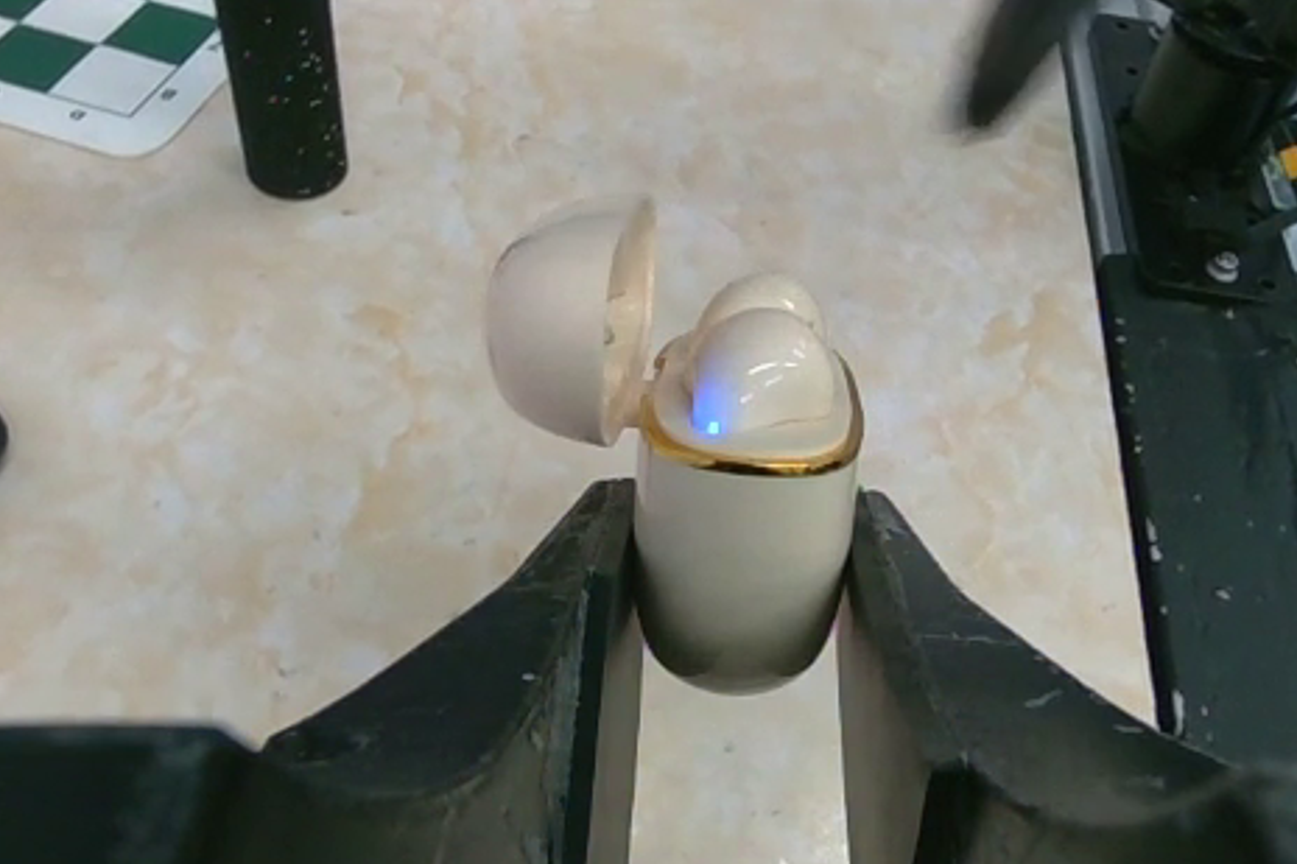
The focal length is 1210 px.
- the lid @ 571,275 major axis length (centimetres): 2.2
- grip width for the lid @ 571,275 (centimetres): 1.5
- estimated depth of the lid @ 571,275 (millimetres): 112
